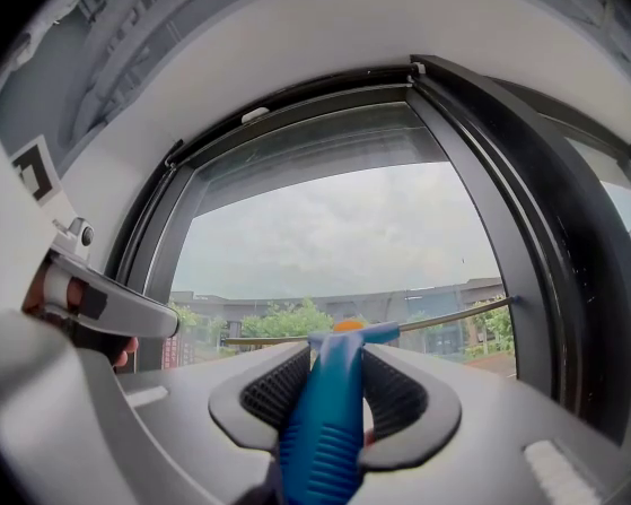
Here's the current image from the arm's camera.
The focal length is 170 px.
**please estimate depth for the spot at pixel (203, 141)**
0.435 m.

**In this photo, does the spot at pixel (231, 160) lie less than 0.3 m from the point the shot was taken from? True or false?**
False.

**What's the camera depth reading for the spot at pixel (441, 250)?**
0.194 m.

**I need to know if the spot at pixel (492, 226) is closer than 0.26 m to the camera. True or false?**
True.

**Length of the straight line joining the spot at pixel (431, 184) and the spot at pixel (201, 226)?**
0.558 m.

